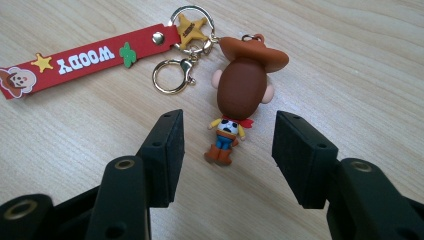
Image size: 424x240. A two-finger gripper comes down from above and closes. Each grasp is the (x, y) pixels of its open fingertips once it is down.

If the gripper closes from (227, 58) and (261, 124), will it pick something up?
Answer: No

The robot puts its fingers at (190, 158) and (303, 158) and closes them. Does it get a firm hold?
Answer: No

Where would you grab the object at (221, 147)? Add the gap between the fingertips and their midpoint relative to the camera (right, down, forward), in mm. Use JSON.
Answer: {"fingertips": [[198, 96], [287, 108]], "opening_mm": 55, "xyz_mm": [19, -11, 132]}

